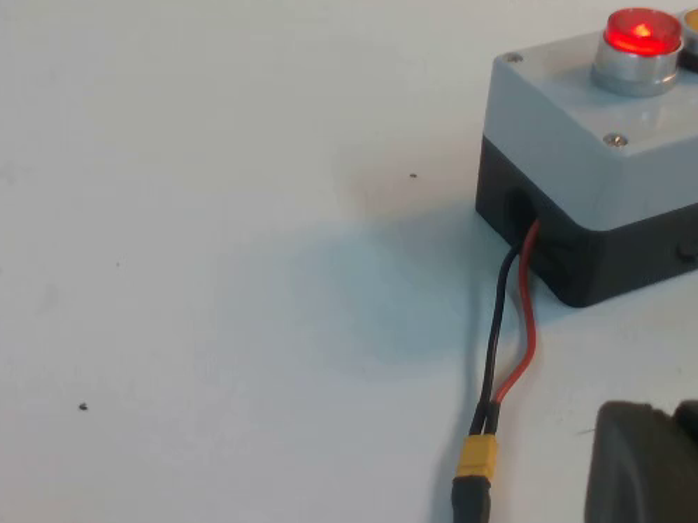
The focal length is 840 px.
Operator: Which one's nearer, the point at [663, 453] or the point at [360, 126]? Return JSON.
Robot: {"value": "point at [663, 453]"}
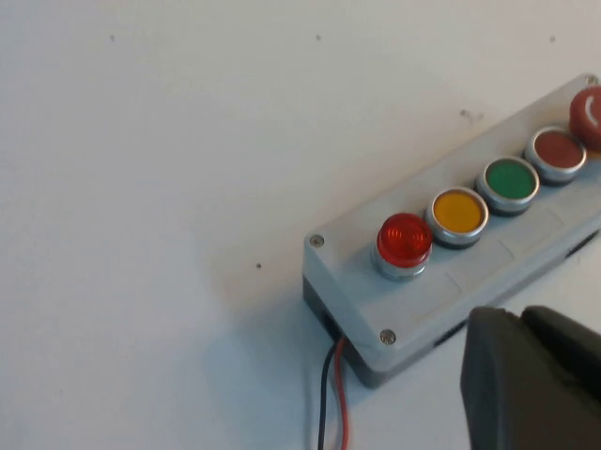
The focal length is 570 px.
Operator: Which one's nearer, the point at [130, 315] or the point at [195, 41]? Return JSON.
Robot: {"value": "point at [130, 315]"}
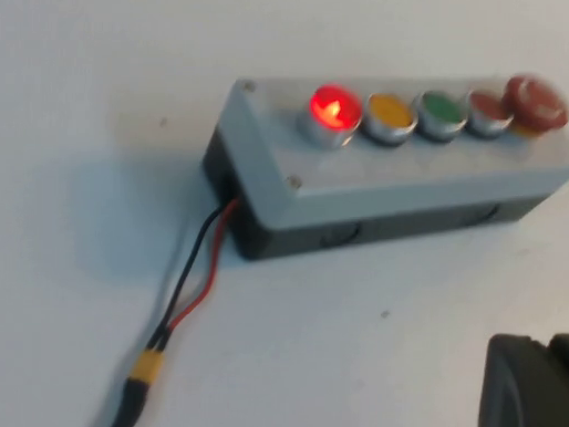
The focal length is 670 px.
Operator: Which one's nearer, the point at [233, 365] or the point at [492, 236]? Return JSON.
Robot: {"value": "point at [233, 365]"}
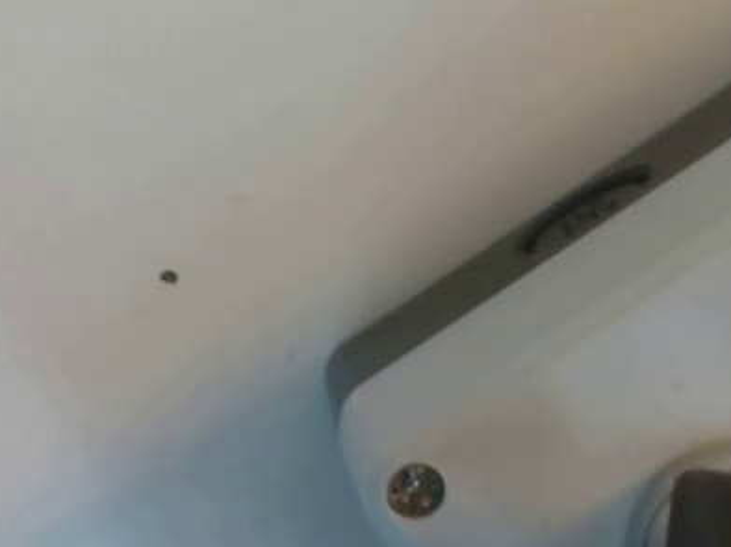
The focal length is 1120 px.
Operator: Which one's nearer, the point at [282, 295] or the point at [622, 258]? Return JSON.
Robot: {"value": "point at [622, 258]"}
